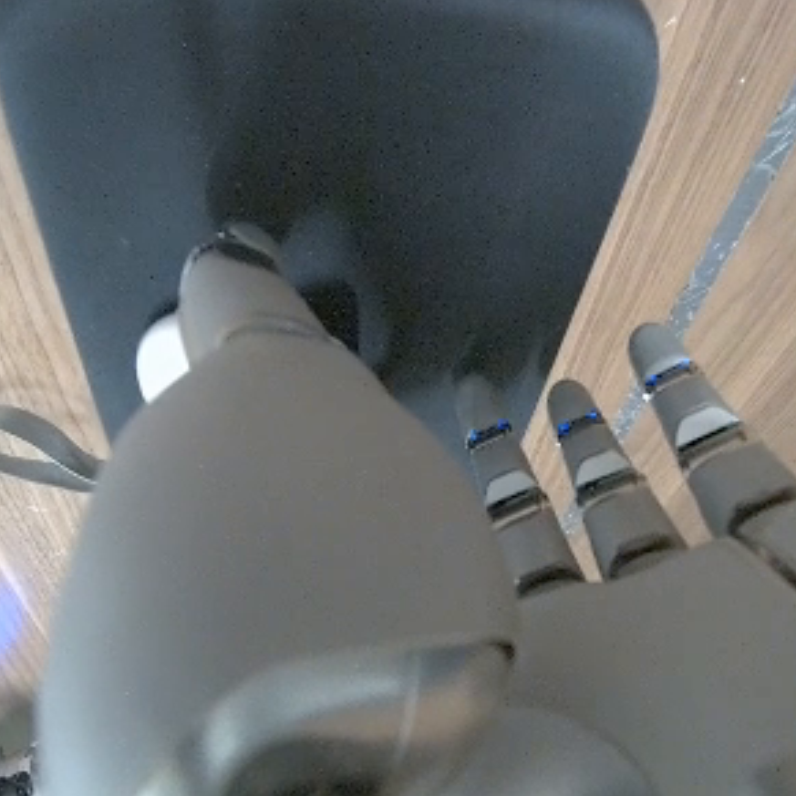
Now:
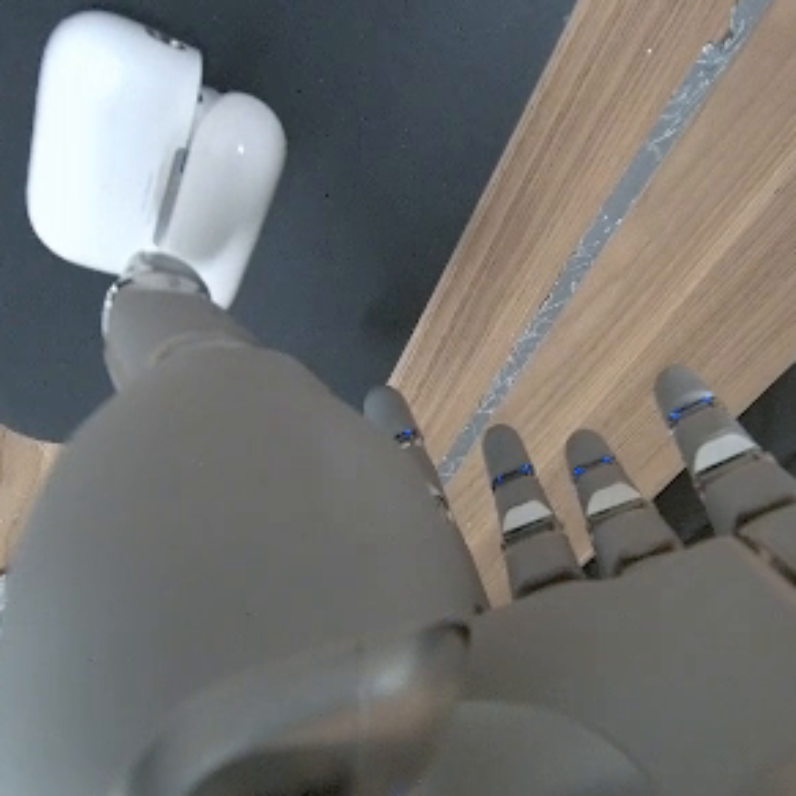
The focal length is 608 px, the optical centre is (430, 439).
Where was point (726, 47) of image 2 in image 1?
out of view
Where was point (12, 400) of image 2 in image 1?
hidden
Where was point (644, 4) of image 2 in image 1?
[728, 40]
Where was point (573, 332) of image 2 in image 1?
[697, 356]
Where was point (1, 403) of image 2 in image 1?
hidden
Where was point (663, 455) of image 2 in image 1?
out of view
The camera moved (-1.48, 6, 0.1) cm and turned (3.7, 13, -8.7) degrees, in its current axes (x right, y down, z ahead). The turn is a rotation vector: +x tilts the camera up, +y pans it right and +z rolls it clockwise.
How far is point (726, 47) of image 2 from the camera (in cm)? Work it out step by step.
In image 1: out of view, so can't triangulate
Depth by eye ≈ 27.6 cm
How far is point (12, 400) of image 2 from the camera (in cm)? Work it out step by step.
In image 1: hidden, so can't triangulate
Depth by eye ≈ 21.0 cm
